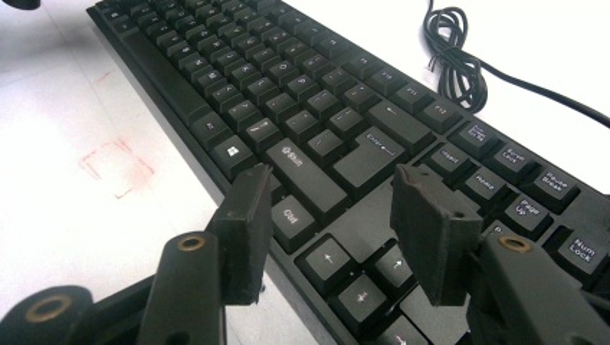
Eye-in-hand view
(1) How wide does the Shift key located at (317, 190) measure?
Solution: 0.7 in
